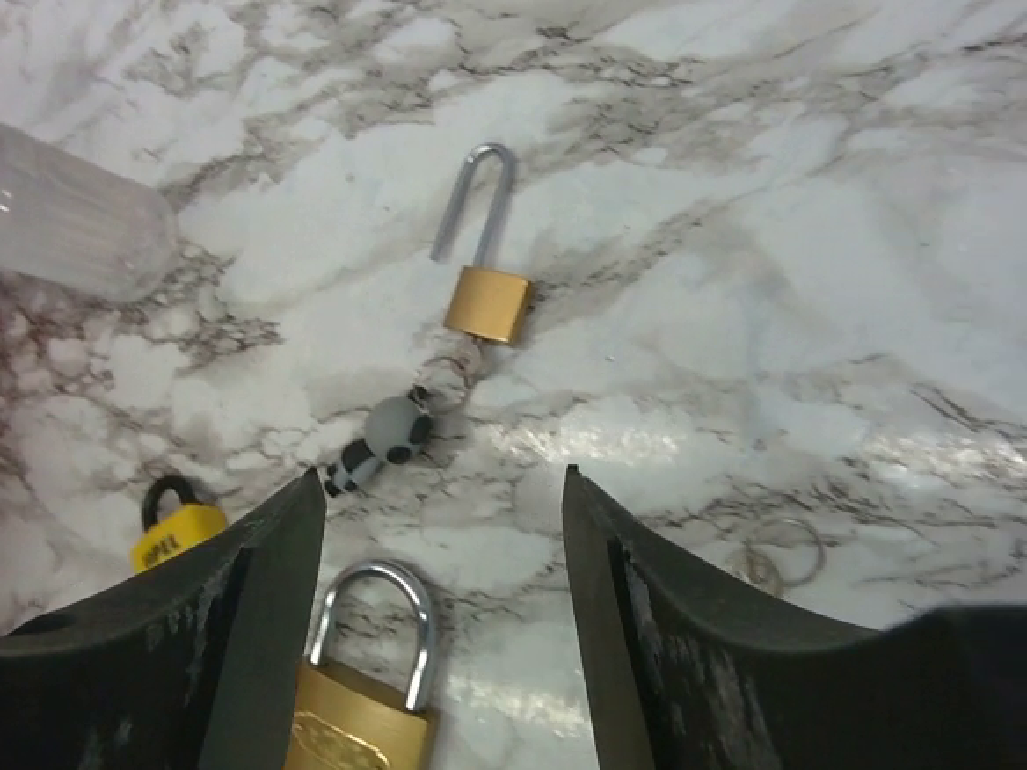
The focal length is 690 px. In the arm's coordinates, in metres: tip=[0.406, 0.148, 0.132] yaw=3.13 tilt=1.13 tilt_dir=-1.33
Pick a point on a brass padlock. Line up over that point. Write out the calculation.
Brass padlock: at (361, 744)
Going straight down, the gripper lands at: (603, 511)
Offset right in the image ≈ -0.095 m
Offset up in the image ≈ -0.086 m
Image right, in the arm's axes = (cos(yaw), sin(yaw)) = (cos(3.13), sin(3.13)) = (-1.000, 0.012)
Image up, in the arm's axes = (-sin(yaw), cos(yaw)) = (-0.012, -1.000)
Move = offset right × image right + offset up × image up = -0.095 × (-1.000, 0.012) + (-0.086) × (-0.012, -1.000) = (0.096, 0.085) m
Goal = tip + move = (0.406, 0.148) + (0.096, 0.085) = (0.502, 0.233) m
Distance to move = √(0.096² + 0.085²) = 0.128 m
Already lined up (within 0.02 m)? 0.128 ≥ 0.02, so no
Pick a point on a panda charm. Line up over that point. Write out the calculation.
Panda charm: at (400, 422)
Going straight down, the gripper lands at: (603, 511)
Offset right in the image ≈ -0.071 m
Offset up in the image ≈ 0.035 m
Image right, in the arm's axes = (cos(yaw), sin(yaw)) = (cos(3.13), sin(3.13)) = (-1.000, 0.012)
Image up, in the arm's axes = (-sin(yaw), cos(yaw)) = (-0.012, -1.000)
Move = offset right × image right + offset up × image up = -0.071 × (-1.000, 0.012) + 0.035 × (-0.012, -1.000) = (0.071, -0.036) m
Goal = tip + move = (0.406, 0.148) + (0.071, -0.036) = (0.477, 0.112) m
Distance to move = √(0.071² + (-0.036)²) = 0.080 m
Already lined up (within 0.02 m)? 0.080 ≥ 0.02, so no
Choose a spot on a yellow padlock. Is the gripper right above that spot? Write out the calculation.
Yellow padlock: at (196, 523)
Going straight down, the gripper lands at: (603, 511)
Offset right in the image ≈ -0.183 m
Offset up in the image ≈ -0.001 m
Image right, in the arm's axes = (cos(yaw), sin(yaw)) = (cos(3.13), sin(3.13)) = (-1.000, 0.012)
Image up, in the arm's axes = (-sin(yaw), cos(yaw)) = (-0.012, -1.000)
Move = offset right × image right + offset up × image up = -0.183 × (-1.000, 0.012) + (-0.001) × (-0.012, -1.000) = (0.183, -0.001) m
Goal = tip + move = (0.406, 0.148) + (0.183, -0.001) = (0.589, 0.147) m
Distance to move = √(0.183² + (-0.001)²) = 0.183 m
Lined up (within 0.02 m)? 0.183 ≥ 0.02, so no
